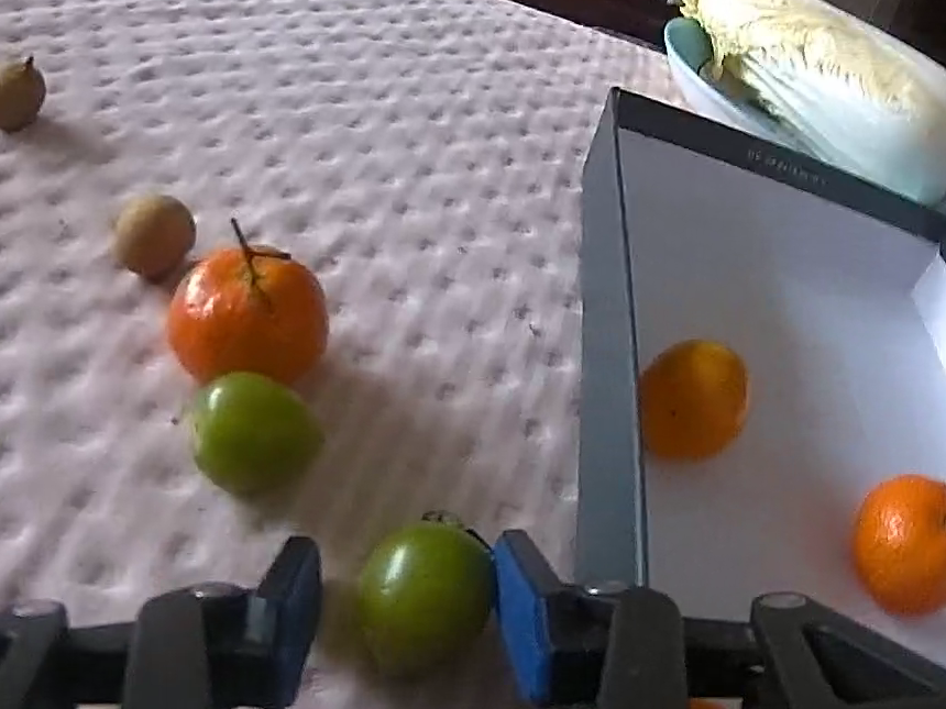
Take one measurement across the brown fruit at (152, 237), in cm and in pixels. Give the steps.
True size ≈ 2.4 cm
Edges: (135, 273), (173, 197)
Size in the image = sqrt((173 - 135)^2 + (273 - 197)^2) = 85 px
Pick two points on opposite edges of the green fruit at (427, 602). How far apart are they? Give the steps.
True size ≈ 2.4 cm
Edges: (385, 539), (459, 650)
Size in the image = sqrt((459 - 385)^2 + (650 - 539)^2) = 133 px
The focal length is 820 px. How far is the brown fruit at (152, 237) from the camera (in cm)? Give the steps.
Depth = focal length * true size / size in the image = 820 * 2.4 / 85 = 23.2 cm
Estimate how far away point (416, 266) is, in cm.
26.1
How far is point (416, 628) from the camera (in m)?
0.13
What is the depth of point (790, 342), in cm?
27.2
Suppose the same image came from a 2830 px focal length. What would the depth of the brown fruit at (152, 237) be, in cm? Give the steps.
Depth = focal length * true size / size in the image = 2830 * 2.4 / 85 = 79.9 cm
